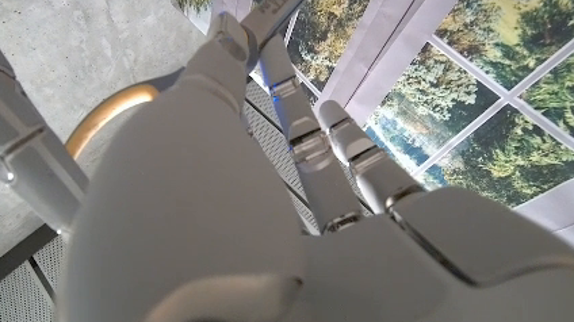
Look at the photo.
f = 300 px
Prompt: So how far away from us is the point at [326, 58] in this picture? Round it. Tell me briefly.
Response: The z-distance from the camera to the point at [326, 58] is 0.55 metres.

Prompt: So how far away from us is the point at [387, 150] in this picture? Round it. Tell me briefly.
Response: The z-distance from the camera to the point at [387, 150] is 0.56 metres.

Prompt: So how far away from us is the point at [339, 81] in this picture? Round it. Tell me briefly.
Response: The z-distance from the camera to the point at [339, 81] is 0.56 metres.

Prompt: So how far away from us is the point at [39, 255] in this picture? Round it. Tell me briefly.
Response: The z-distance from the camera to the point at [39, 255] is 1.17 metres.

